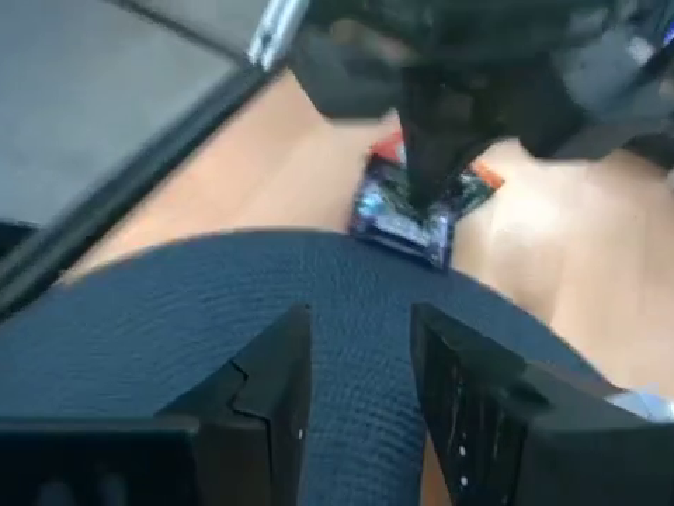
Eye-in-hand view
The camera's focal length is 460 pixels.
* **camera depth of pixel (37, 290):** 0.21 meters.
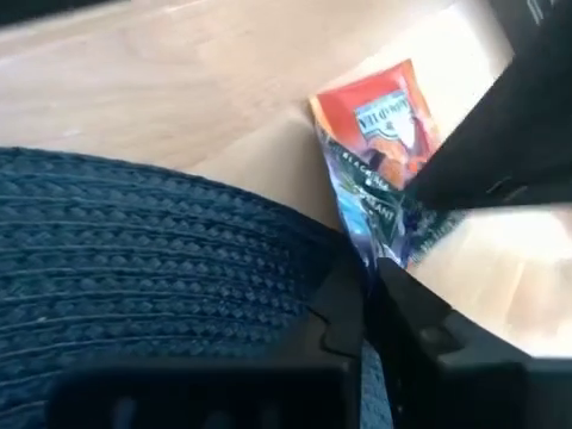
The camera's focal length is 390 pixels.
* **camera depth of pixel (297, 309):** 0.11 meters.
